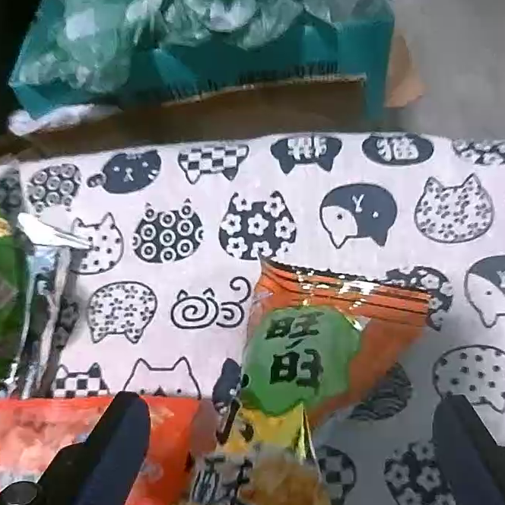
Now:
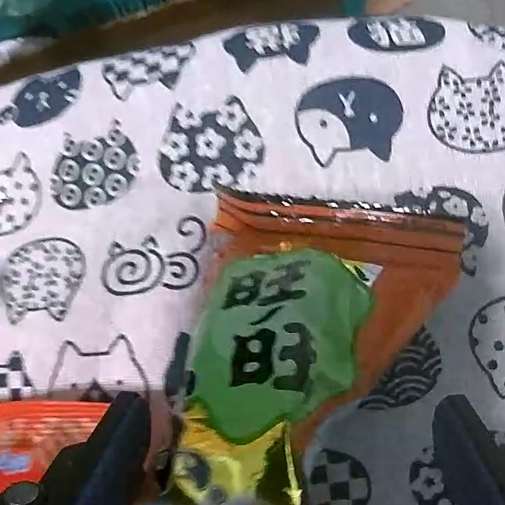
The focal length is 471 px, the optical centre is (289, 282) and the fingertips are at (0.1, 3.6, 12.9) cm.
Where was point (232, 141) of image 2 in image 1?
[273, 224]
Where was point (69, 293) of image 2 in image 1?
[143, 324]
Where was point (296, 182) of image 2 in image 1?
[318, 259]
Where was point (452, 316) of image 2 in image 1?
[420, 359]
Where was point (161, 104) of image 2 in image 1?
[222, 191]
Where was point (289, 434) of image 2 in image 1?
[304, 412]
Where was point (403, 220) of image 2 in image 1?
[390, 290]
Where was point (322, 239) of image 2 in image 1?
[332, 300]
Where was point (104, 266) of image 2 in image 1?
[172, 306]
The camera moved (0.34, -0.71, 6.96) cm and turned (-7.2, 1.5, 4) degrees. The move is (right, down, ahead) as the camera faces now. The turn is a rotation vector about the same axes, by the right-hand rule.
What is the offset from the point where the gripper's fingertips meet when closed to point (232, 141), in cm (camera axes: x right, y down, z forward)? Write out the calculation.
Match in image 1: (273, 224)
Lens distortion: too large to triangulate
Depth ~ 17.1 cm
Right of the camera ~ -2.2 cm
Down from the camera ~ -5.3 cm
From the fingertips = (right, down, depth) - fingertips = (-2.2, -5.3, 17.1) - (0.1, 3.6, 12.9) = (-2.3, -8.9, 4.2) cm
If I closed now, would that point be between the fingertips? no
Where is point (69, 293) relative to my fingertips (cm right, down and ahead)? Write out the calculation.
Match in image 1: (143, 324)
Lens distortion: too large to triangulate
Depth ~ 17.2 cm
Right of the camera ~ -8.7 cm
Down from the camera ~ 0.4 cm
From the fingertips = (right, down, depth) - fingertips = (-8.7, 0.4, 17.2) - (0.1, 3.6, 12.9) = (-8.8, -3.2, 4.3) cm
If I closed now, would that point be between the fingertips? no
